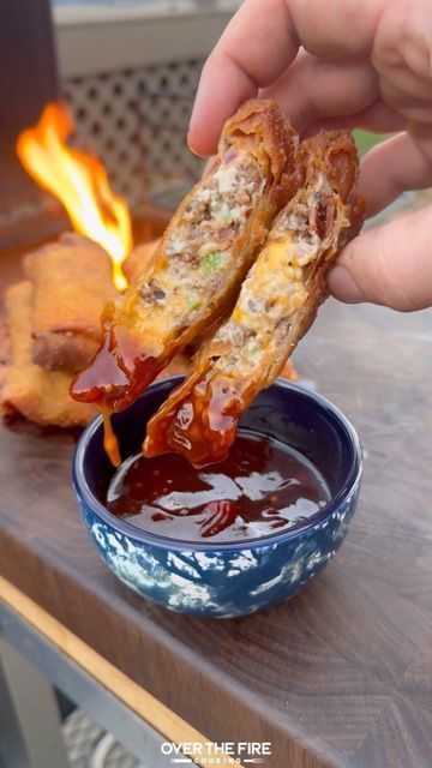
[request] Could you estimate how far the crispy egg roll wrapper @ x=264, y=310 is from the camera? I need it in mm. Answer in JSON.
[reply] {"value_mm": 362}
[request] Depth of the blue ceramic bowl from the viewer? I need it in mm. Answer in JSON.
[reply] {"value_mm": 343}
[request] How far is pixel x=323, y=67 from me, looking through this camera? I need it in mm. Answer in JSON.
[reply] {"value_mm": 467}
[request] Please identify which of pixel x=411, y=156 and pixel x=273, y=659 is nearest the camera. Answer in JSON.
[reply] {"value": "pixel x=273, y=659"}
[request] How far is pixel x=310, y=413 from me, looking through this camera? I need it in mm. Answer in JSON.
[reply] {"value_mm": 412}
